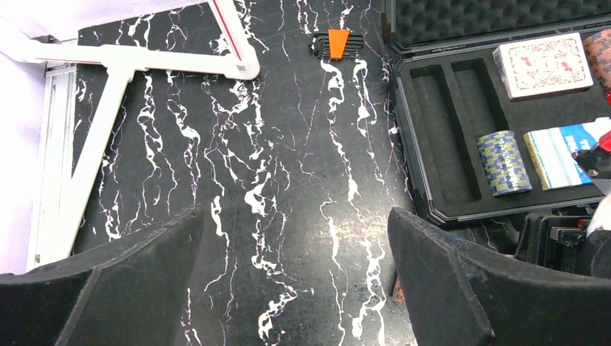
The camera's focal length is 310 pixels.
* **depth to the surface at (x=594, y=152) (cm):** 22.7
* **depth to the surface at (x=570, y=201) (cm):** 32.1
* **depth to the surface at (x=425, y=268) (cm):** 10.7
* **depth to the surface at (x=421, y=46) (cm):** 38.5
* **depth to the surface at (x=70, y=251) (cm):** 40.7
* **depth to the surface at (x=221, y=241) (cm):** 39.4
